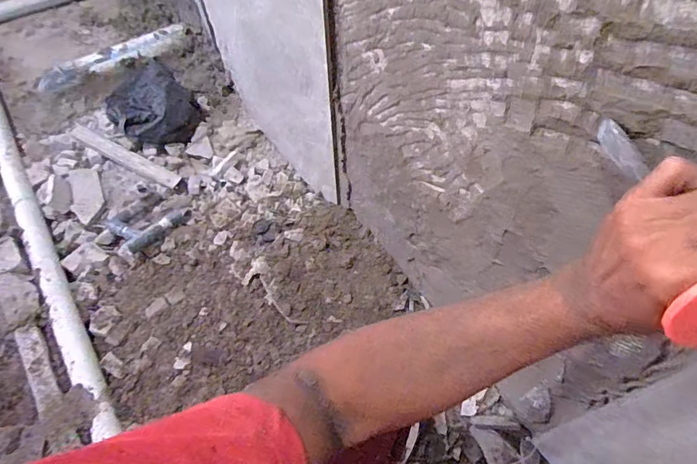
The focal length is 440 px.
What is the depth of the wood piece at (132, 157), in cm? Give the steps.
Opposite edges: (71, 130), (177, 185)
Physical size ≈ 30.4 cm
Size in pixels = √((177 - 71)² + (185 - 130)²) = 119 px
Depth = focal length · physical size / size in pixels = 440 · 30.4 / 119 = 112.4 cm
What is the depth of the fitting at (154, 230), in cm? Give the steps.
Opposite edges: (121, 246), (189, 200)
Physical size ≈ 18.5 cm
Size in pixels = √((189 - 121)² + (246 - 200)²) = 82 px
Depth = focal length · physical size / size in pixels = 440 · 18.5 / 82 = 99.3 cm
